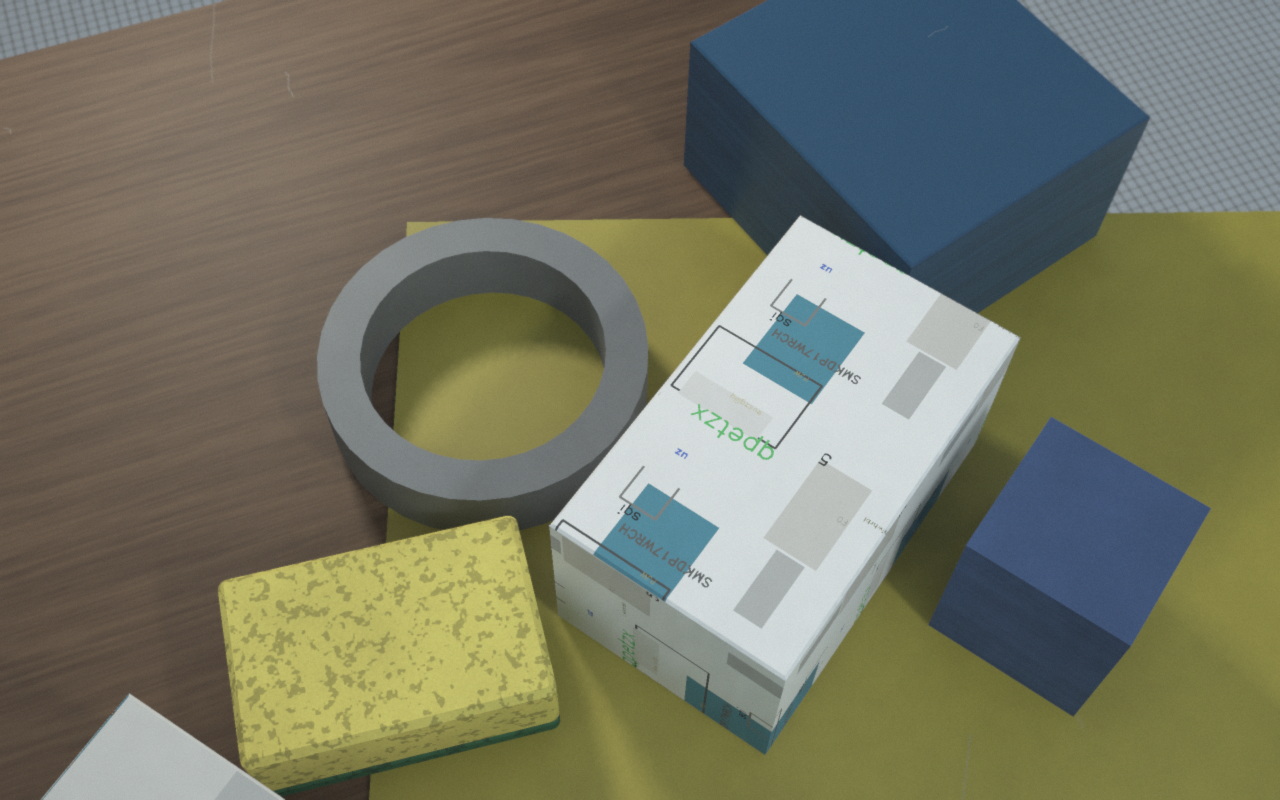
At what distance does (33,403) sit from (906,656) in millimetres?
287

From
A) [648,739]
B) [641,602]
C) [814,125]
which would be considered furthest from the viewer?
[814,125]

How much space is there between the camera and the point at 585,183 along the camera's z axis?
1.753 feet

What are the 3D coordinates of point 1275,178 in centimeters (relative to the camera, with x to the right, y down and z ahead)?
(61.3, -21.4, 146.3)

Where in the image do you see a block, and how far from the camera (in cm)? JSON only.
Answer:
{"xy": [1067, 566], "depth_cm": 39.9}

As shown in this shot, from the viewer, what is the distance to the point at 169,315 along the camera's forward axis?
505mm

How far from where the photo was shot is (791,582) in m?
0.389

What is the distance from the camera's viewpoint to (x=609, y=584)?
15.85 inches

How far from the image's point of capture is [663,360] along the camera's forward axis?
19.55 inches

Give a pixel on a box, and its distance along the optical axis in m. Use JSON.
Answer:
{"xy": [777, 479], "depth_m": 0.403}

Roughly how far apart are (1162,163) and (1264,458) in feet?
3.500

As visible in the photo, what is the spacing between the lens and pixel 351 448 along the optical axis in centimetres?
45.2

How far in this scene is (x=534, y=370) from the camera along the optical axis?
494 mm

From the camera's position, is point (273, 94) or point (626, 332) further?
point (273, 94)

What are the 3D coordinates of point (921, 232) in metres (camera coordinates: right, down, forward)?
(0.083, -0.049, 0.445)

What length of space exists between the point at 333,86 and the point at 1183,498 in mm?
329

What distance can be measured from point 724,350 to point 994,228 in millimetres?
97

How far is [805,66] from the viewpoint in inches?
18.75

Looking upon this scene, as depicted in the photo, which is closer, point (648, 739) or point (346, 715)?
point (346, 715)
